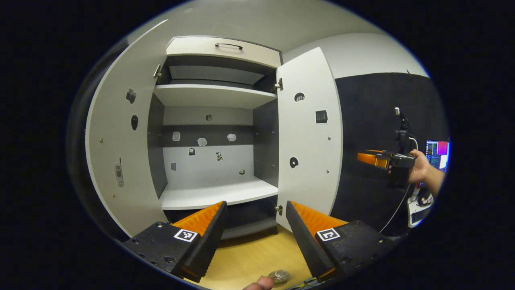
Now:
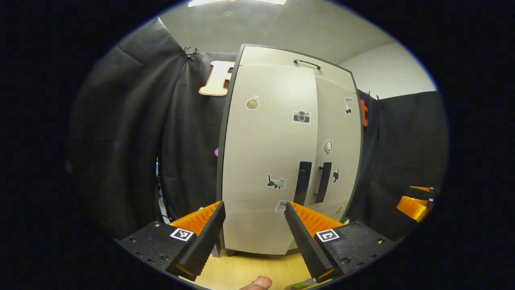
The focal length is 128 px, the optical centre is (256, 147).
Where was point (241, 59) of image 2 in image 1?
[167, 49]
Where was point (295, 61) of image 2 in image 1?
[216, 44]
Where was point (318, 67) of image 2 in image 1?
[241, 47]
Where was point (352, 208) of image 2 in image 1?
hidden
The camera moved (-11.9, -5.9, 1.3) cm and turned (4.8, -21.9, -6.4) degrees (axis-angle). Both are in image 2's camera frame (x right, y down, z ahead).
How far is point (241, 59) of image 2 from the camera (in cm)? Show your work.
Same point in image 1: (167, 49)
Lens distortion: too large to triangulate
Estimated depth: about 36.6 cm
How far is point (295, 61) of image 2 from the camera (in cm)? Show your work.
Same point in image 1: (216, 44)
Lens distortion: too large to triangulate
Estimated depth: about 38.1 cm
